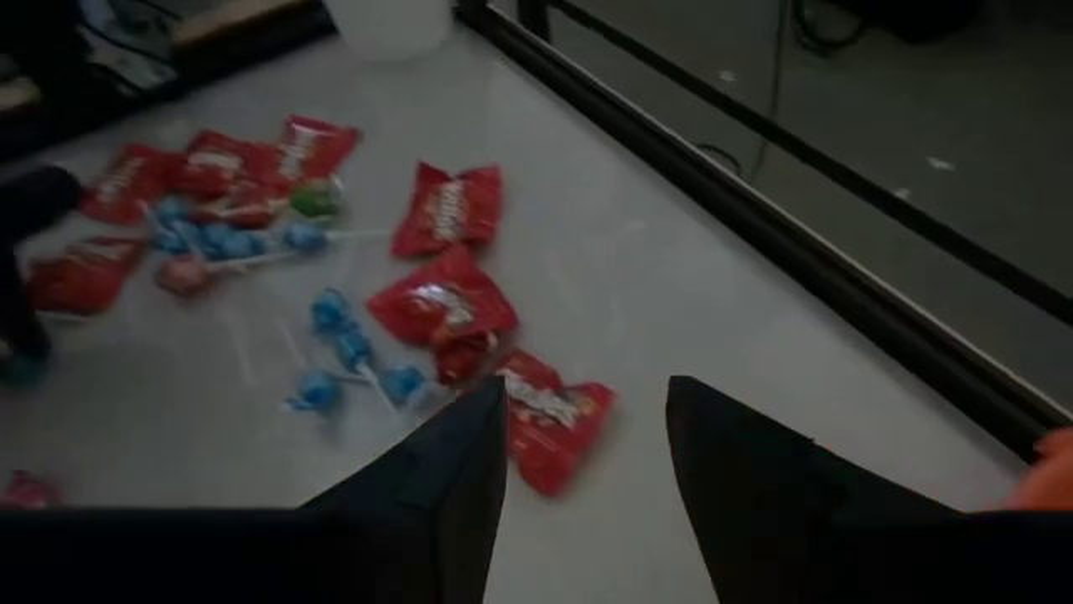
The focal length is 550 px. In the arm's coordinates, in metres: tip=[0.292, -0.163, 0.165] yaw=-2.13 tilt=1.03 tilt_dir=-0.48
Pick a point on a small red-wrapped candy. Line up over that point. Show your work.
Small red-wrapped candy: pixel (76, 282)
Spot straight below the gripper: (618, 580)
Gap right in the picture ≈ -0.363 m
Gap up in the picture ≈ 0.194 m
Picture right, in the arm's axes = (cos(yaw), sin(yaw)) = (cos(-2.13), sin(-2.13)) = (-0.531, -0.848)
Picture up, in the arm's axes = (-sin(yaw), cos(yaw)) = (0.848, -0.531)
Move = gap right × picture right + gap up × picture up = -0.363 × (-0.531, -0.848) + 0.194 × (0.848, -0.531) = (0.357, 0.205) m
Target = tip + move = (0.292, -0.163) + (0.357, 0.205) = (0.649, 0.042) m
Distance to move = √(0.357² + 0.205²) = 0.412 m
Lined up before moving (within 0.02 m)? 0.412 ≥ 0.02, so no
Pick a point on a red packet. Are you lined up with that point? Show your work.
Red packet: pixel (456, 202)
Spot straight below the gripper: (618, 580)
Gap right in the picture ≈ -0.092 m
Gap up in the picture ≈ 0.241 m
Picture right, in the arm's axes = (cos(yaw), sin(yaw)) = (cos(-2.13), sin(-2.13)) = (-0.531, -0.848)
Picture up, in the arm's axes = (-sin(yaw), cos(yaw)) = (0.848, -0.531)
Move = gap right × picture right + gap up × picture up = -0.092 × (-0.531, -0.848) + 0.241 × (0.848, -0.531) = (0.253, -0.050) m
Target = tip + move = (0.292, -0.163) + (0.253, -0.050) = (0.545, -0.213) m
Distance to move = √(0.253² + (-0.050)²) = 0.258 m
Lined up (within 0.02 m)? 0.258 ≥ 0.02, so no
